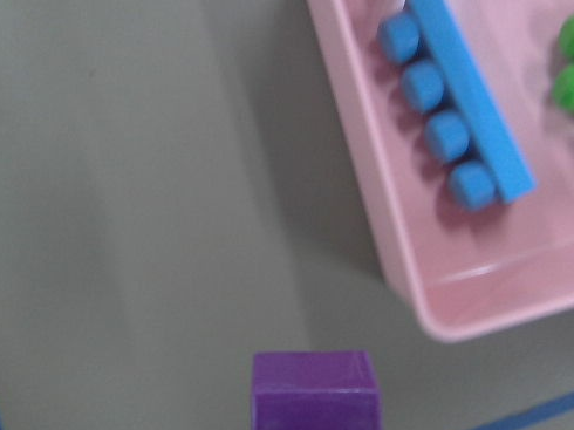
[request] Camera-to-pixel column 451, row 275 range? Give it in cm. Digits only.
[reply] 34
[request] How far does the camera sit from pixel column 118, row 240? Give it in cm. Digits only.
[reply] 33
[request] How far from the camera would you say pixel column 141, row 53 is? Give it in cm. Digits only.
[reply] 34
[request] Estimate how far from the lens pixel column 171, row 339 is. Give it in cm. Digits only.
[reply] 33
[request] Depth to pixel column 8, row 14, please. Give it in cm. Digits only.
[reply] 34
[request] is pixel column 432, row 388 further away than 80 cm from cam
True or false?
[reply] false
[request] How far is it from pixel column 451, row 275 over to pixel column 118, row 240? Give it in cm. Digits only.
[reply] 21
[request] Pixel column 270, row 188 is less than 67 cm from camera, true? True or false?
[reply] true
